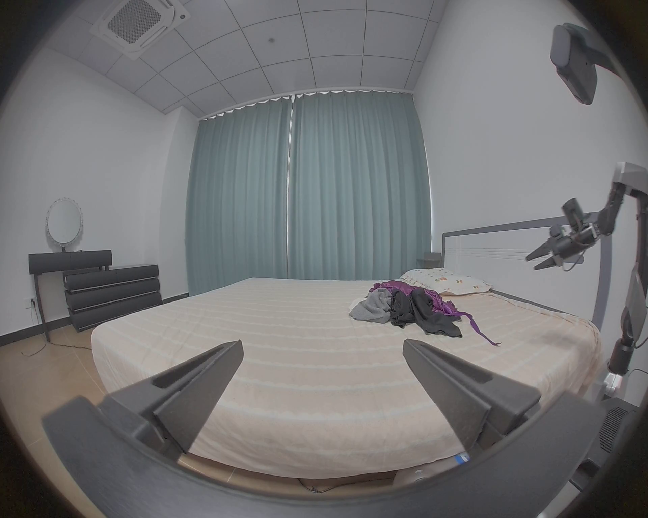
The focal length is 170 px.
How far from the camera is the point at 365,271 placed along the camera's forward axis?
1955 millimetres

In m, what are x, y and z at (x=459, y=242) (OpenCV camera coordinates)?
(1.169, -0.144, 1.270)

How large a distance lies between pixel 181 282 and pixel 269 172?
2.008 meters

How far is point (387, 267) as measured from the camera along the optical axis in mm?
1928

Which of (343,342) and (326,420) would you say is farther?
(343,342)

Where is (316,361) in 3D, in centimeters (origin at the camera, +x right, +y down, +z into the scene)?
(-1.8, 27.4, 42.8)

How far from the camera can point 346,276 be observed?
1.979 m

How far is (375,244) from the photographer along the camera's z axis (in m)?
1.926

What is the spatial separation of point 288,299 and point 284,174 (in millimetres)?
1627

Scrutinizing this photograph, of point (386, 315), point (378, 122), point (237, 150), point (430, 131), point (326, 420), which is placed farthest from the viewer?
point (237, 150)

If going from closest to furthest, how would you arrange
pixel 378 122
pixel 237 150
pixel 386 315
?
pixel 386 315
pixel 378 122
pixel 237 150

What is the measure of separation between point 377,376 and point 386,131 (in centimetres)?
246.6

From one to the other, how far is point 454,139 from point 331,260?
5.806 ft

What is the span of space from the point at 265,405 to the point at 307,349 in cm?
22.3

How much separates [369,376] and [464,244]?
4.598 ft

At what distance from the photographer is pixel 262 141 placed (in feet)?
6.495

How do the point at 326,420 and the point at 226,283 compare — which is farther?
the point at 226,283

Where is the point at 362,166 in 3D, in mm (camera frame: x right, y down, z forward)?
(464, -1089, 1876)

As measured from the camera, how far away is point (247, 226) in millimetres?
2067

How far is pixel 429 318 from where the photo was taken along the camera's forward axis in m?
0.604

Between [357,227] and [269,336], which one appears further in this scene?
[357,227]

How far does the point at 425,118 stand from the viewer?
157.9 centimetres

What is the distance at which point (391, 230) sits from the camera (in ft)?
6.233
